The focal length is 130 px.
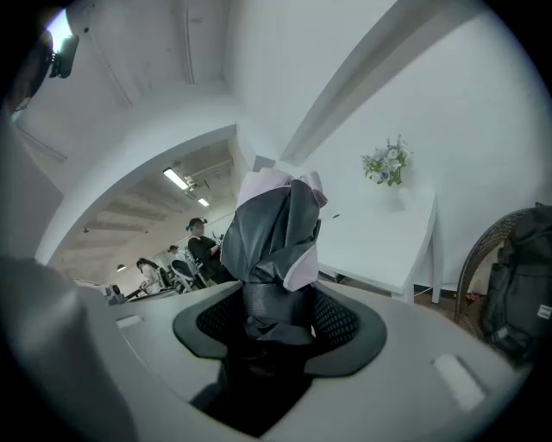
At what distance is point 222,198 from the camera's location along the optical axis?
6.086 m

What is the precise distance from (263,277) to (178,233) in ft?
24.284

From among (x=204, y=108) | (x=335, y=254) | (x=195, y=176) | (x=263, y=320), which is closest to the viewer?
(x=263, y=320)

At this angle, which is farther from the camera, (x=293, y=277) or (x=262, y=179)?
(x=262, y=179)

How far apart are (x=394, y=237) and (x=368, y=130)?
0.588m

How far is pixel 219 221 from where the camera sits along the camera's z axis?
578.7 cm

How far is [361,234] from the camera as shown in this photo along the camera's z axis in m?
0.530

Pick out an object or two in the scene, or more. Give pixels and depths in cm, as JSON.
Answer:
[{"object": "umbrella", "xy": [276, 233], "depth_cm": 9.7}]

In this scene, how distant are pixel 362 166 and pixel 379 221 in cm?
38.3

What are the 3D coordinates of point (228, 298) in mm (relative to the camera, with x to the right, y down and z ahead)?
(-35, 57, 82)

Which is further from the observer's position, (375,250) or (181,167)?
(181,167)

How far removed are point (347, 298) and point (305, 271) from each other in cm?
3.5

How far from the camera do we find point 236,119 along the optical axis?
4.098 ft

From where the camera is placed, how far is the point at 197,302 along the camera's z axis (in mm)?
66

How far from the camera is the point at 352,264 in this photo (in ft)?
1.284

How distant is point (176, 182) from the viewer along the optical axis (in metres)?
2.967

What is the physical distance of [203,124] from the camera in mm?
1165

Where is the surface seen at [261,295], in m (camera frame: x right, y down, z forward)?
(-0.011, 0.056, 0.086)
